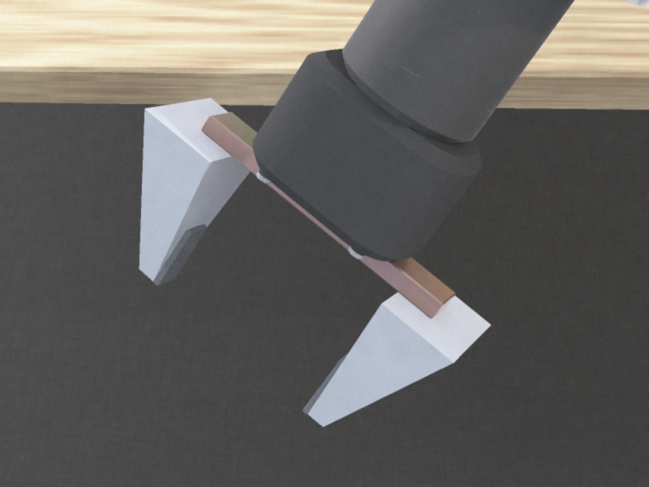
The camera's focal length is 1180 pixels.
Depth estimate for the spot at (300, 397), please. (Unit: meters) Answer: It's about 1.28 m away.
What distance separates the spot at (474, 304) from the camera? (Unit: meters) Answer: Close to 1.33 m.
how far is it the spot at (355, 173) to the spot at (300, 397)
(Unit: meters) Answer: 0.98 m or so.
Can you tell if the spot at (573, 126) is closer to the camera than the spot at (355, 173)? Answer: no
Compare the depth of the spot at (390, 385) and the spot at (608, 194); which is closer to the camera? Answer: The closer one is the spot at (390, 385).
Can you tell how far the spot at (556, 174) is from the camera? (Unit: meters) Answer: I'd estimate 1.42 m.
